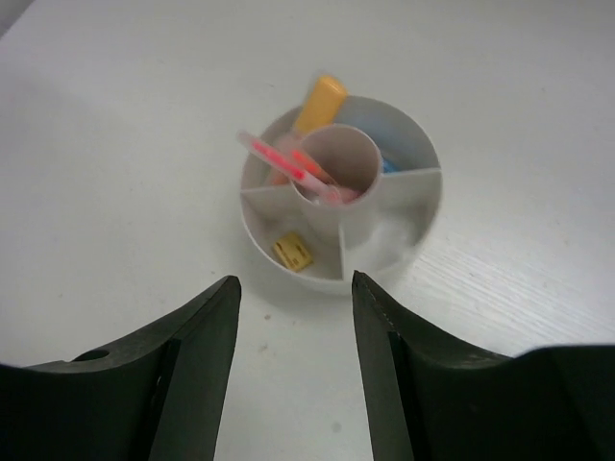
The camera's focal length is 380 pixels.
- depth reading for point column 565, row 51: 37.8 cm.
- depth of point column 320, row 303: 33.7 cm.
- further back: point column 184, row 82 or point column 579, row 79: Point column 184, row 82.
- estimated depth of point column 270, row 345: 33.2 cm.
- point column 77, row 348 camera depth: 35.7 cm.
